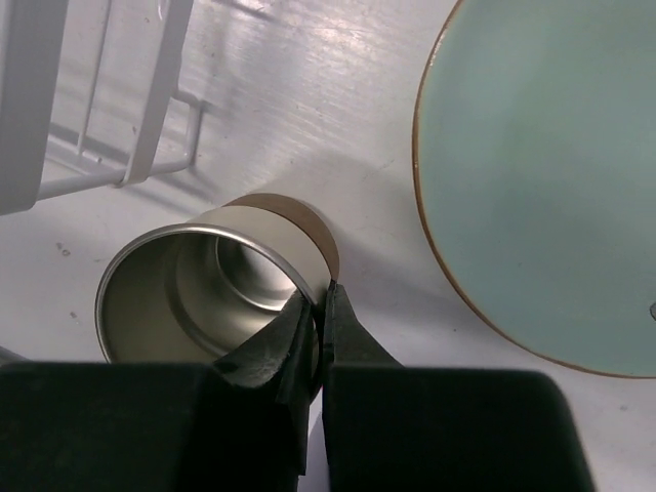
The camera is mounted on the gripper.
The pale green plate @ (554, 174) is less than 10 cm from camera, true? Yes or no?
No.
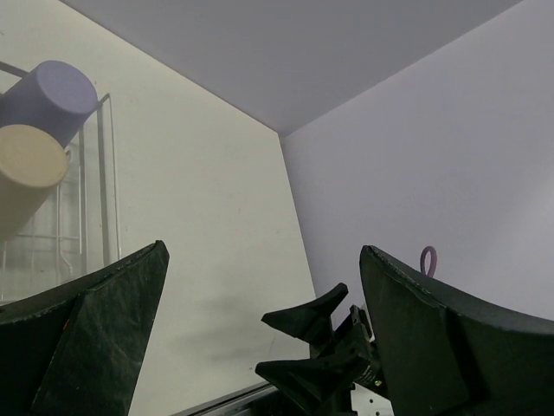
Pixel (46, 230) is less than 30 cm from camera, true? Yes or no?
No.
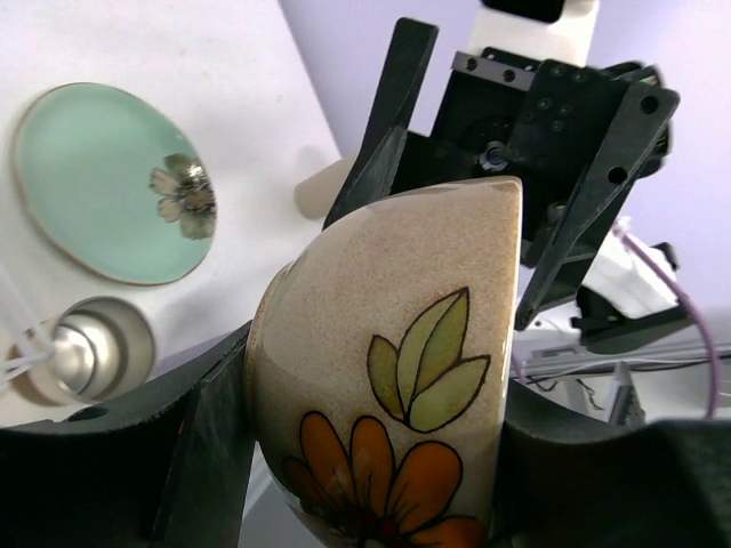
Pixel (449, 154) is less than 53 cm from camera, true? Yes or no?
Yes.
